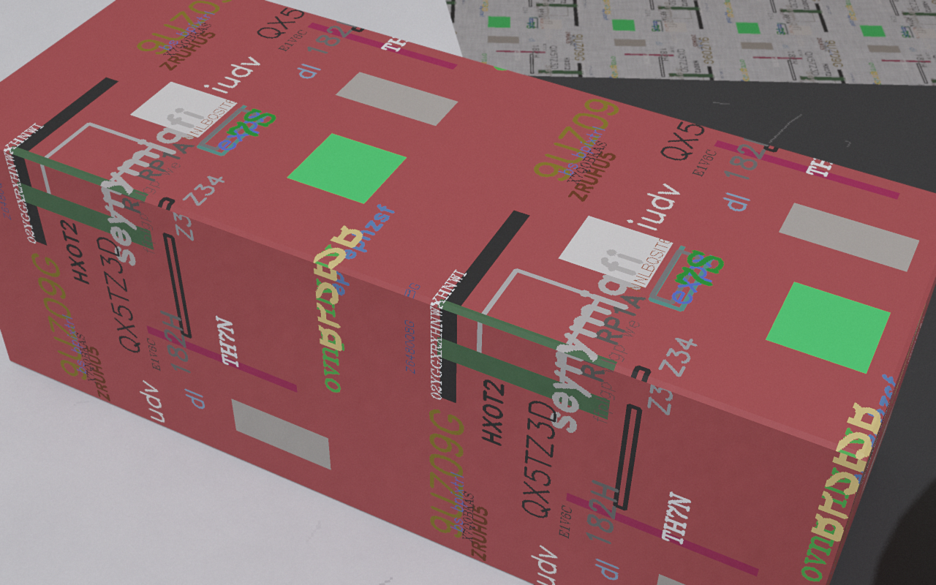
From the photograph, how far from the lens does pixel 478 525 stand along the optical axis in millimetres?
265

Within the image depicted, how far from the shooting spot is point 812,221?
24.9 cm

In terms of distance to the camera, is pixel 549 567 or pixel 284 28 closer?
pixel 549 567

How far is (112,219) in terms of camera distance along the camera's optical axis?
0.852 ft

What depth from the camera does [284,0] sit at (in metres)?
0.441

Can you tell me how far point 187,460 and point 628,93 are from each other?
0.189m

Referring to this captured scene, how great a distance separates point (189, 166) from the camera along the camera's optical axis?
0.848 feet

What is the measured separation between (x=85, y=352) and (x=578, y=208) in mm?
119

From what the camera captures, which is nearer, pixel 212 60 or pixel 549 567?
pixel 549 567

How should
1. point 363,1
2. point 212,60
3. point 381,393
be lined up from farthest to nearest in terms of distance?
point 363,1 → point 212,60 → point 381,393

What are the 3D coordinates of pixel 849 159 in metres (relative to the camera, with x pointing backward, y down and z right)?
(-0.384, -0.039, 0.111)

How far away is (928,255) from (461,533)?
0.106 meters

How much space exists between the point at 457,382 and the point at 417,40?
0.682 ft

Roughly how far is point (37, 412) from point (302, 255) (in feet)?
0.325

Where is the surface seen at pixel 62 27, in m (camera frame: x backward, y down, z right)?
(-0.427, -0.086, -0.131)

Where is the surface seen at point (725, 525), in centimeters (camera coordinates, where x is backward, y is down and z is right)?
(-23.0, 4.1, 4.5)

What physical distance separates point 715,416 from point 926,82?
192.1 centimetres

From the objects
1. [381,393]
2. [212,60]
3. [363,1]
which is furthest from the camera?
[363,1]

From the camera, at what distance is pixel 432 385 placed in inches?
9.62

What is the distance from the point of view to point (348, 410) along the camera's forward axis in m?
0.262

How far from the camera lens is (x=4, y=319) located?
303 mm

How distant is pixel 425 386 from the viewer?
246mm
